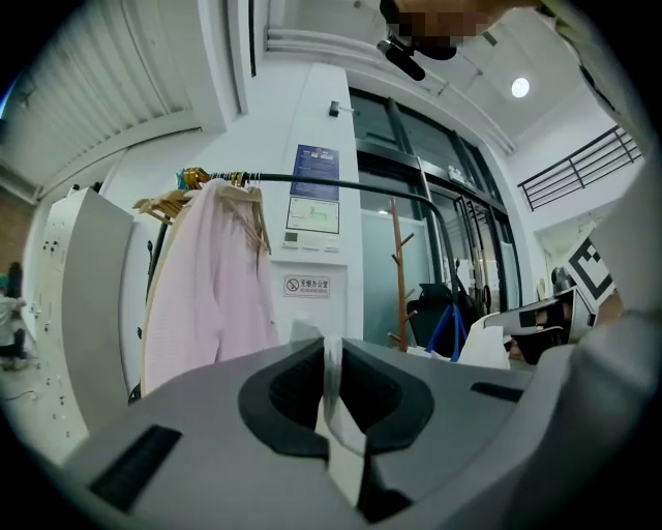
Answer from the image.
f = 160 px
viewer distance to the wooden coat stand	78.3 centimeters.
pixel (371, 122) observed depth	190.6 centimeters.
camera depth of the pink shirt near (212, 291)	20.9 centimeters.
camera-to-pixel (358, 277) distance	87.2 centimeters.
